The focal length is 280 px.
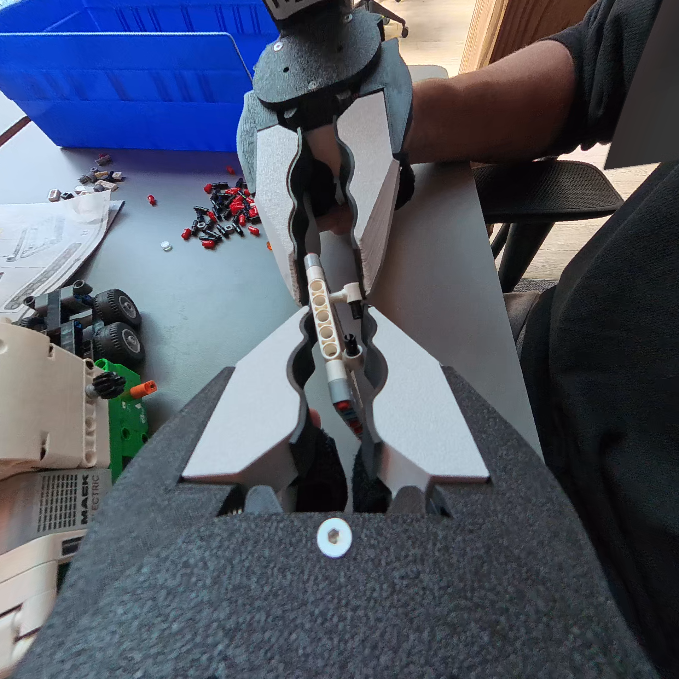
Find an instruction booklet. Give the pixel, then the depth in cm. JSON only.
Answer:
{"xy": [44, 238], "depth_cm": 27.1}

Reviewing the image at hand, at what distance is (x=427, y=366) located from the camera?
9.6cm

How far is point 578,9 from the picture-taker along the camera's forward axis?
1.545ft

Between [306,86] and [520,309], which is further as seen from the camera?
[520,309]

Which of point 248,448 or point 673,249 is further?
point 673,249

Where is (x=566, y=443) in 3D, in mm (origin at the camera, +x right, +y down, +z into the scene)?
(190, 87, 238)

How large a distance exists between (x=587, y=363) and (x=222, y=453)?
289 millimetres

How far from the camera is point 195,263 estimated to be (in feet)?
0.83

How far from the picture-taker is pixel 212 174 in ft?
1.04

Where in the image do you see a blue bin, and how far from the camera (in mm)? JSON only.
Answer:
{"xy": [128, 92], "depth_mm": 289}

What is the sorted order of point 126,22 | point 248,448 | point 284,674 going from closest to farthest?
point 284,674
point 248,448
point 126,22

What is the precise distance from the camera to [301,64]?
0.15 metres

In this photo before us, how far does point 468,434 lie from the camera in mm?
73

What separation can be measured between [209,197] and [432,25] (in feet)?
12.07

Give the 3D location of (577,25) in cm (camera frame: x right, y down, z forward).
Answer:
(23.6, -31.2, 28.3)

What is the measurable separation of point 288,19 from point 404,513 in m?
0.24

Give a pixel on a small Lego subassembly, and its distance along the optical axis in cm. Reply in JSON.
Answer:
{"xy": [323, 316], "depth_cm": 12.0}

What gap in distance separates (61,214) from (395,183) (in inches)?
13.82

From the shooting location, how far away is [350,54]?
14.5 cm

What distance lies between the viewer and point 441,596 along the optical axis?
0.142ft
